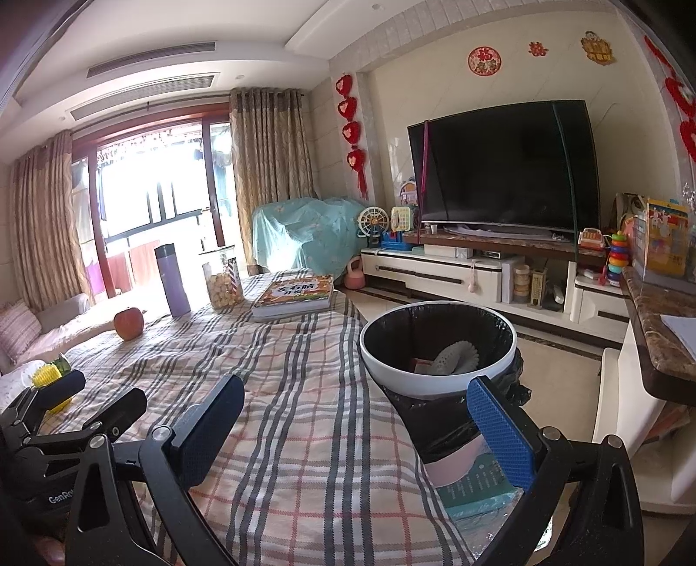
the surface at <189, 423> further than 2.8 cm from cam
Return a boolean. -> true
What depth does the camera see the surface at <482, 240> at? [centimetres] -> around 129.3 cm
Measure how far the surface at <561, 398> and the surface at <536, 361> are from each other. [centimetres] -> around 25.4 cm
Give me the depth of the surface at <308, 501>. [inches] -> around 6.1 in
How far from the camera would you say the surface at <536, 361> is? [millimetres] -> around 932 mm
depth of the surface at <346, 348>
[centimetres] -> around 33.1 cm
